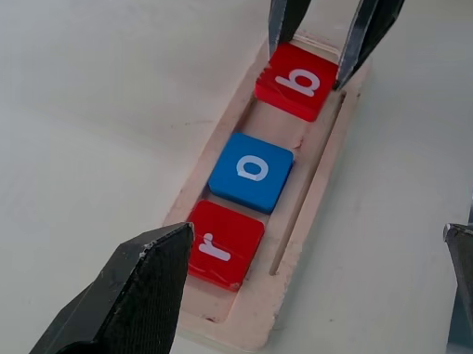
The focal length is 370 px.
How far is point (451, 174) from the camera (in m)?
0.188
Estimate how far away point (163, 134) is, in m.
0.179
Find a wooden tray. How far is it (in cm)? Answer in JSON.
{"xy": [236, 321], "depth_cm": 14.7}
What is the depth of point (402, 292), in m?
0.163
